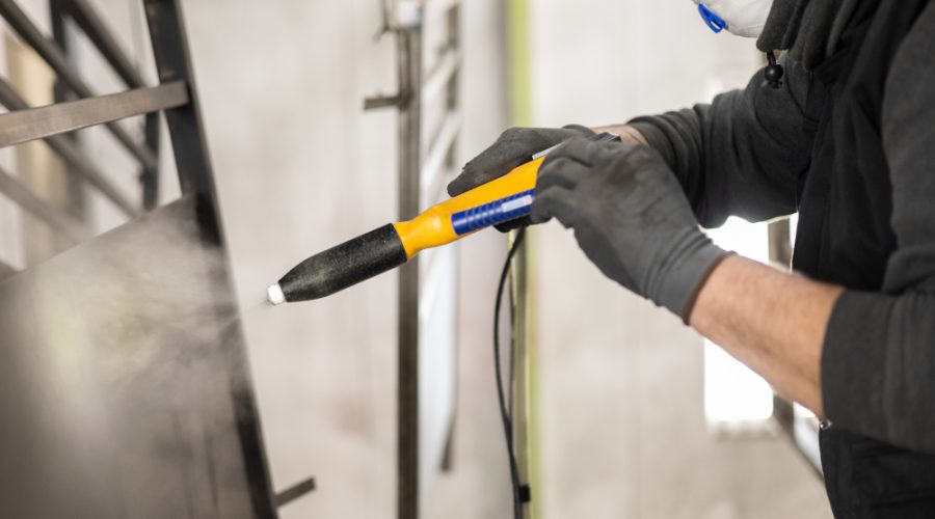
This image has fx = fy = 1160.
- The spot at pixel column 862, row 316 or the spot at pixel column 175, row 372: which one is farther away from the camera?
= spot at pixel column 175, row 372
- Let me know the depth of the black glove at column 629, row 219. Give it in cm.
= 93.5
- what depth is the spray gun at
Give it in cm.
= 106.4
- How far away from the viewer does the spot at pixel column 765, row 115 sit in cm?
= 120.7
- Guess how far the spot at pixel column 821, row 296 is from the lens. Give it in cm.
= 87.2
